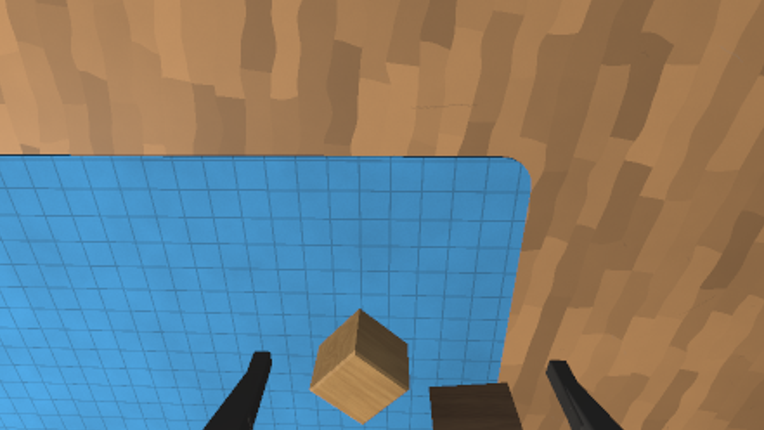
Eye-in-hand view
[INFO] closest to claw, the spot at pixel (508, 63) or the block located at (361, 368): The block located at (361, 368).
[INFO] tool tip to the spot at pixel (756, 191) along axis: 57mm.
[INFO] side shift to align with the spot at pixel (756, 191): Right by 156mm.
